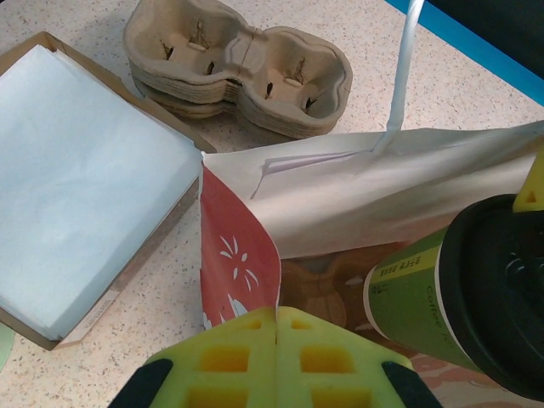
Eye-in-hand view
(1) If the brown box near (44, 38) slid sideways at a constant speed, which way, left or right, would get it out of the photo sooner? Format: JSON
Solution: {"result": "left"}
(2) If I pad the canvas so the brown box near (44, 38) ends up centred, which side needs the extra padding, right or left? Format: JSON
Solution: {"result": "left"}
